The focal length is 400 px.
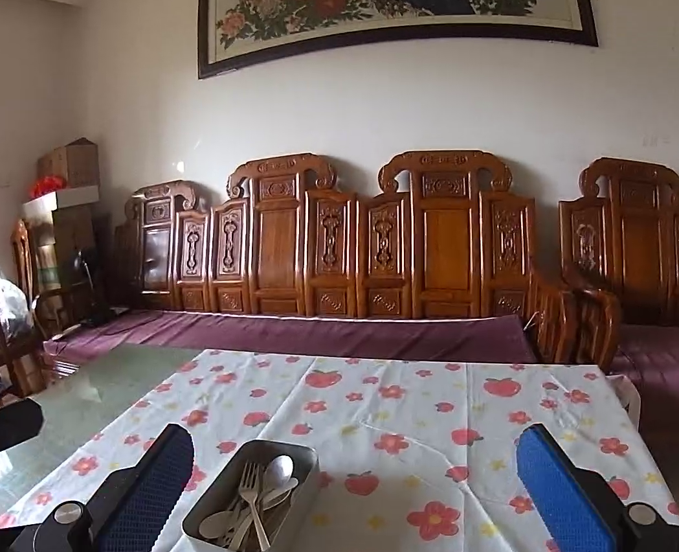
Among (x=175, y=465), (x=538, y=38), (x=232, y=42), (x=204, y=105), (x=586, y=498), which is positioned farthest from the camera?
(x=204, y=105)

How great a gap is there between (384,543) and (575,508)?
1.395ft

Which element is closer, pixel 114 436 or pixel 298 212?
pixel 114 436

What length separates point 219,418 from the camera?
0.710 meters

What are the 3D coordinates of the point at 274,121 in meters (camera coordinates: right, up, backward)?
(-0.295, 0.698, -1.688)

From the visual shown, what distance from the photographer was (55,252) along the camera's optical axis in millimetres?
1720

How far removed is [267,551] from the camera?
0.346m

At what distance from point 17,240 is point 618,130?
293.8 cm

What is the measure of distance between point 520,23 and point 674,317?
133.1cm

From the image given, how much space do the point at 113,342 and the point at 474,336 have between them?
141.1 centimetres

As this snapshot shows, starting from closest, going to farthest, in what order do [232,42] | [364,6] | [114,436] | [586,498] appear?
[586,498] < [114,436] < [364,6] < [232,42]

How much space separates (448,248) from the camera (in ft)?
4.868

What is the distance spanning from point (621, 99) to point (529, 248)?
78.6cm

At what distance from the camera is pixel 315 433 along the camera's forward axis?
651 mm

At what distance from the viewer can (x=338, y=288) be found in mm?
1616

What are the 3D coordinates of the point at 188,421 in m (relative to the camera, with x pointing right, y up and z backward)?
(-0.300, -0.277, -0.704)

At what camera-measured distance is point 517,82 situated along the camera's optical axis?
4.430 feet

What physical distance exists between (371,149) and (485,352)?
935 mm

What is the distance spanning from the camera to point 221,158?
1.802m

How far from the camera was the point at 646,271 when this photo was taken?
1221mm

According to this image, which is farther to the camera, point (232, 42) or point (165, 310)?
point (165, 310)

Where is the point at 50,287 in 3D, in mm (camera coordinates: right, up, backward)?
(-1555, -15, -1738)

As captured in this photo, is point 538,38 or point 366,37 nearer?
point 538,38
